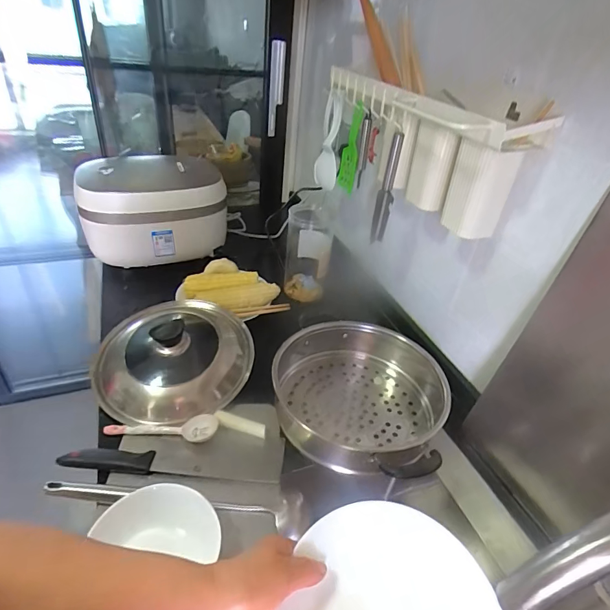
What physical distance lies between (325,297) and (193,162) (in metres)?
0.47

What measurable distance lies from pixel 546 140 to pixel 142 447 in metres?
0.68

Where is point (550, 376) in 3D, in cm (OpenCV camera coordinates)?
(34.9, 10.2, 56.9)

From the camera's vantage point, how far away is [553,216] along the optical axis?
0.53 meters

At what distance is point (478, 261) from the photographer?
64.7cm

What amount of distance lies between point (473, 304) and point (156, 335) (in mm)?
530

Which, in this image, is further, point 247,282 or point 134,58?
point 134,58

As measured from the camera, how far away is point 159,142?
151.2 centimetres

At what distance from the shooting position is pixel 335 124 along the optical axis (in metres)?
0.81

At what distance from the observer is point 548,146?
505 millimetres

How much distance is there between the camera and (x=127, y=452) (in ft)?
1.84

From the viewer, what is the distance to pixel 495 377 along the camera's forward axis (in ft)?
1.98

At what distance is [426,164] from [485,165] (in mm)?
132

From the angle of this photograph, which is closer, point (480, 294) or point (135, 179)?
point (480, 294)

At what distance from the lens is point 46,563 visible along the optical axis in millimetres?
286

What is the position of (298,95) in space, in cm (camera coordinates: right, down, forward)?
(-2.1, -64.3, 122.8)

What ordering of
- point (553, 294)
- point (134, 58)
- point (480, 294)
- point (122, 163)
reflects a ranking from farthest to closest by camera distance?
point (134, 58)
point (122, 163)
point (480, 294)
point (553, 294)

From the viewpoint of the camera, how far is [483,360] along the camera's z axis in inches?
26.15

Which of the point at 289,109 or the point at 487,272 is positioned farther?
the point at 289,109

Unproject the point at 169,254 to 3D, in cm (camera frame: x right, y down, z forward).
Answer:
(-31.2, -11.6, 92.2)

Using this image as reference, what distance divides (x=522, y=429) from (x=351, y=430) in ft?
0.84

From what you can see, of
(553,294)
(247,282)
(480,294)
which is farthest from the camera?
(247,282)

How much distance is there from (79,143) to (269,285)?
132.4 cm
